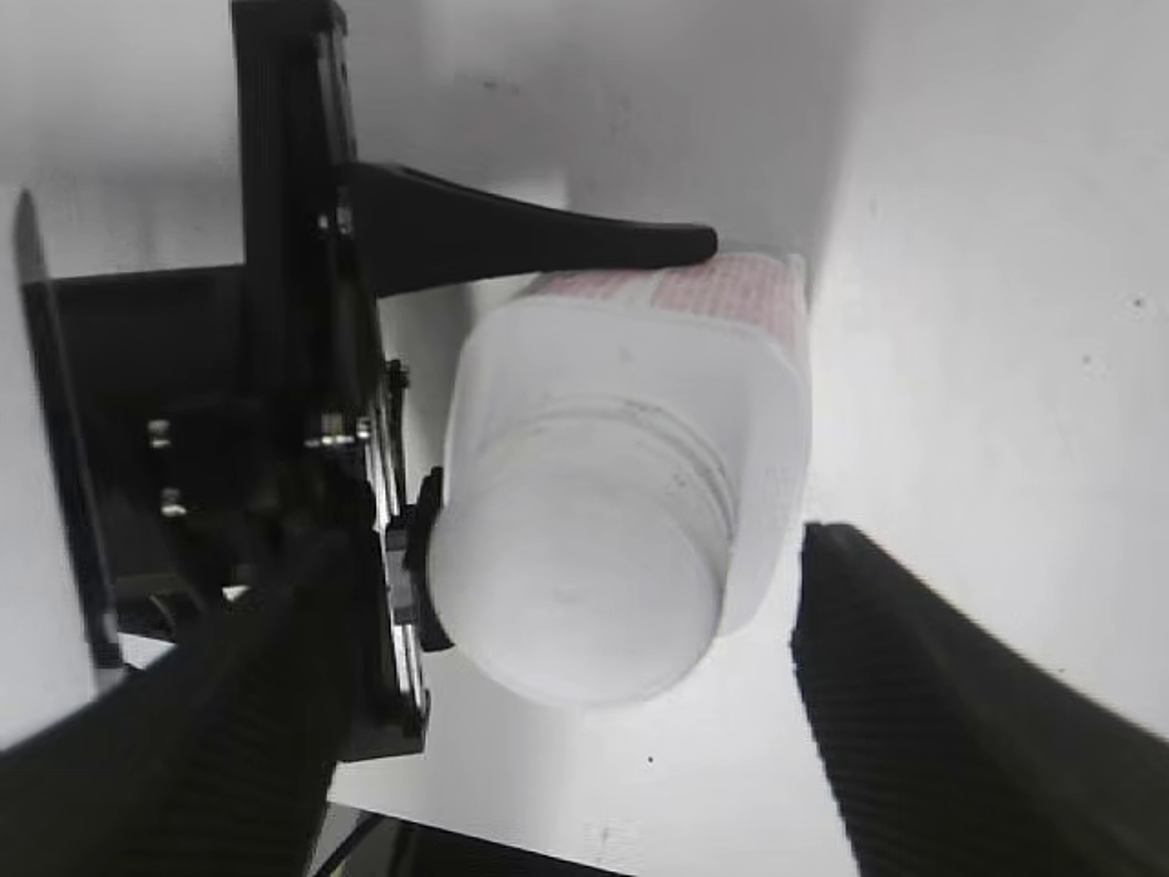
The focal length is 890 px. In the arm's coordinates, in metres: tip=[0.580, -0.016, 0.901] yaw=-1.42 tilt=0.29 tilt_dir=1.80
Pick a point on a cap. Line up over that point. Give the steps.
Cap: pixel (574, 574)
Spot straight below the gripper: (579, 593)
Offset right in the image ≈ 0.001 m
Offset up in the image ≈ 0.009 m
Image right, in the arm's axes = (cos(yaw), sin(yaw)) = (cos(-1.42), sin(-1.42)) = (0.150, -0.989)
Image up, in the arm's axes = (-sin(yaw), cos(yaw)) = (0.989, 0.150)
Move = offset right × image right + offset up × image up = 0.001 × (0.150, -0.989) + 0.009 × (0.989, 0.150) = (0.009, 0.000) m
New position = tip + move = (0.580, -0.016) + (0.009, 0.000) = (0.589, -0.016) m
Distance to move = √(0.009² + 0.000²) = 0.009 m
Lined up already (within 0.02 m)? 0.009 < 0.02, so yes
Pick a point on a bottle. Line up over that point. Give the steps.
Bottle: pixel (733, 364)
Spot straight below the gripper: (579, 593)
Offset right in the image ≈ 0.015 m
Offset up in the image ≈ 0.025 m
Image right, in the arm's axes = (cos(yaw), sin(yaw)) = (cos(-1.42), sin(-1.42)) = (0.150, -0.989)
Image up, in the arm's axes = (-sin(yaw), cos(yaw)) = (0.989, 0.150)
Move = offset right × image right + offset up × image up = 0.015 × (0.150, -0.989) + 0.025 × (0.989, 0.150) = (0.027, -0.011) m
New position = tip + move = (0.580, -0.016) + (0.027, -0.011) = (0.607, -0.027) m
Distance to move = √(0.027² + (-0.011)²) = 0.029 m
Lined up already (within 0.02 m)? 0.029 ≥ 0.02, so no
